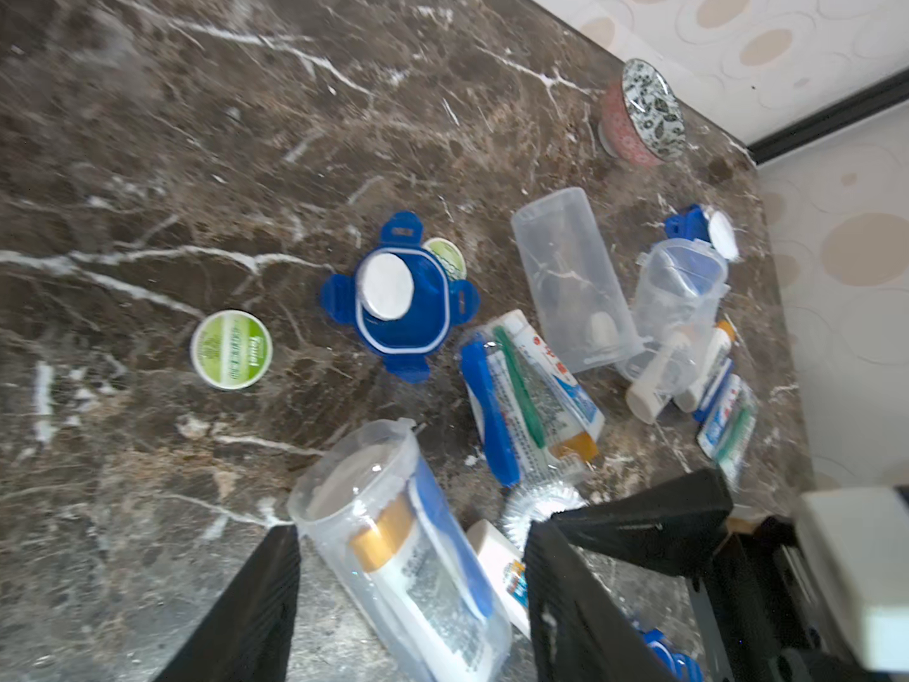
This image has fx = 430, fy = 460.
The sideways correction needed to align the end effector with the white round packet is 18 millimetres left.
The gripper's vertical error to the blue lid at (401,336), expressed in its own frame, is 74 millimetres down.
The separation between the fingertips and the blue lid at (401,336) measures 228 millimetres.
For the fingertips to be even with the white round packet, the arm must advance 221 millimetres.
